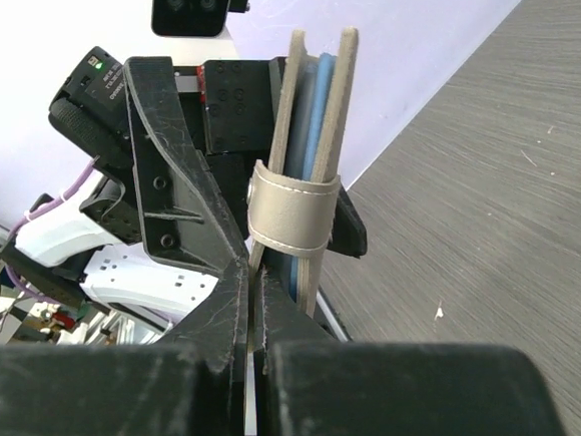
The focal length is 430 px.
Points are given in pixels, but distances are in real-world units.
As the crow flies, point 107,236 to point 342,176 is 459 mm.
The camera's distance to point 571,81 comes out to 530 mm.
The depth of point 556,324 is 381 mm.
The segment joining point 97,39 and point 571,81 has a length of 620 mm.
